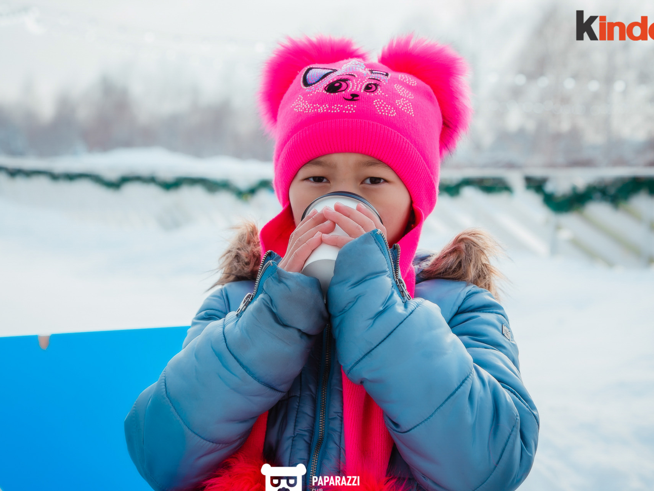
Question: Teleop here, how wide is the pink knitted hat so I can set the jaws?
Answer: roughly 28.4 cm

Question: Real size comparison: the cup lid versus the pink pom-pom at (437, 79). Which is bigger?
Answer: the pink pom-pom

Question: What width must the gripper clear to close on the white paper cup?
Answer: roughly 8.4 cm

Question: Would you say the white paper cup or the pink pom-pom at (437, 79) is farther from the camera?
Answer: the pink pom-pom

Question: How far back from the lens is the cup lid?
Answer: roughly 62.3 cm

